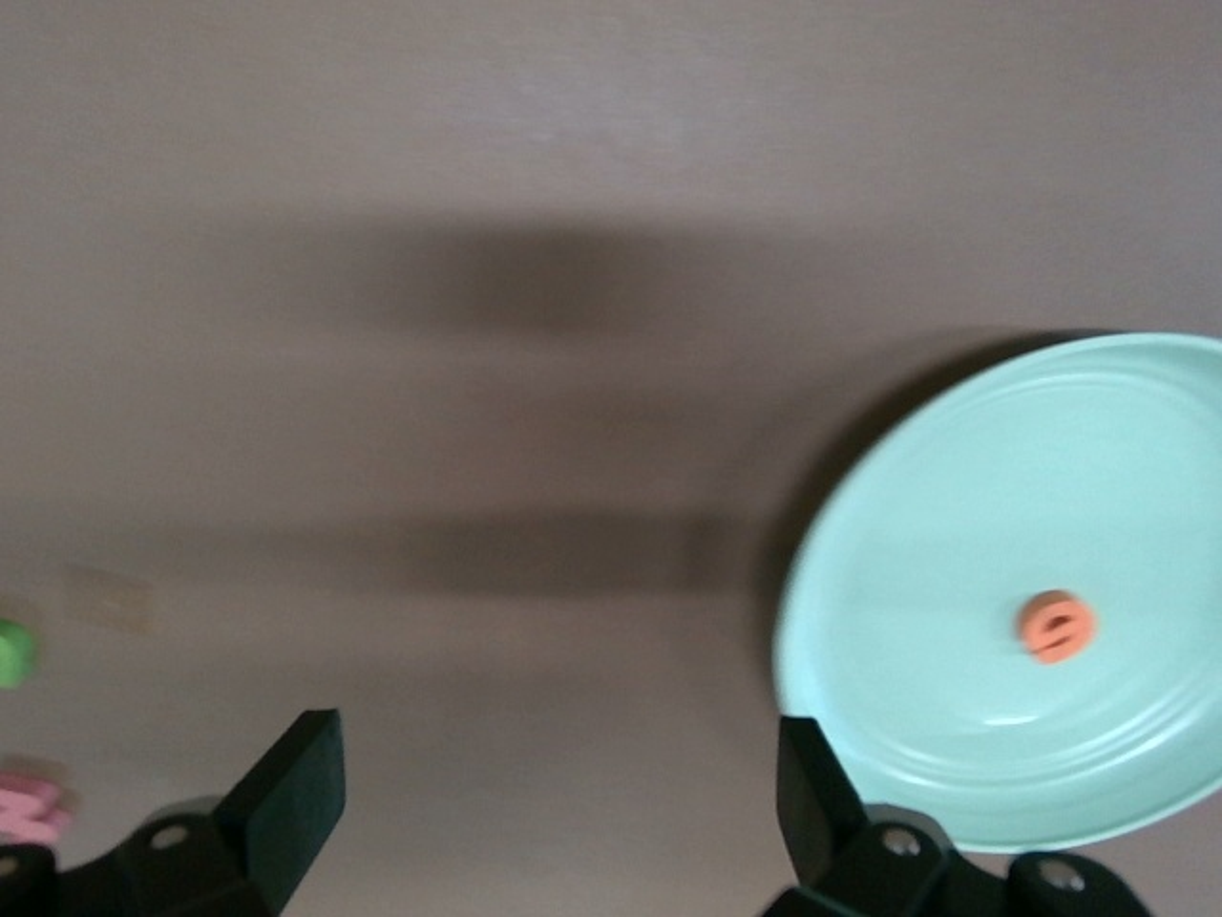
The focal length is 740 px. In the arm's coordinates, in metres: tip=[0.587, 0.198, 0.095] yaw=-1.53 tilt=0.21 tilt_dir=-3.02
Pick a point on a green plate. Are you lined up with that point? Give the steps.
Green plate: pixel (917, 574)
Where the gripper would land: (576, 544)
Offset right in the image ≈ 0.119 m
Offset up in the image ≈ -0.011 m
Image right, in the arm's axes = (cos(yaw), sin(yaw)) = (cos(-1.53), sin(-1.53)) = (0.041, -0.999)
Image up, in the arm's axes = (-sin(yaw), cos(yaw)) = (0.999, 0.041)
Move = offset right * image right + offset up * image up = 0.119 * (0.041, -0.999) + (-0.011) * (0.999, 0.041) = (-0.006, -0.119) m
New position = tip + move = (0.587, 0.198) + (-0.006, -0.119) = (0.581, 0.079) m
Length of the move = sqrt((-0.006)^2 + (-0.119)^2) = 0.119 m
Lined up (within 0.02 m)? 0.119 >= 0.02, so no
